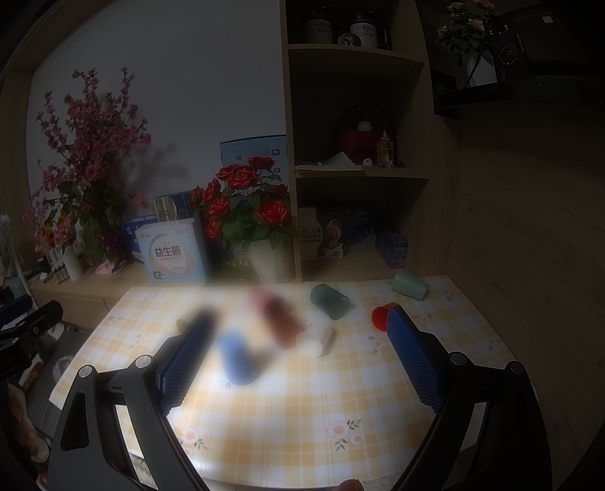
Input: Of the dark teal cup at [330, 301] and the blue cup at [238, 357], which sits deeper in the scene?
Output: the dark teal cup
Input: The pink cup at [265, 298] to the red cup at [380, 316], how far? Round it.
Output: 0.30 m
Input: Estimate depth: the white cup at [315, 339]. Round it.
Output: 0.48 m
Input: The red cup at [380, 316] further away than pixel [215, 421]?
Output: yes
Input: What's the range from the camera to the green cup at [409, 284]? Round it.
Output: 0.62 m
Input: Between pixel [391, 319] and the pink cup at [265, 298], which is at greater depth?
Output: the pink cup at [265, 298]
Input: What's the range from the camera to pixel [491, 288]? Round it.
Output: 0.49 m
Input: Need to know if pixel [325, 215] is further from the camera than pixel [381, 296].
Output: yes
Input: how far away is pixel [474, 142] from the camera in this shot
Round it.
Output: 0.49 m
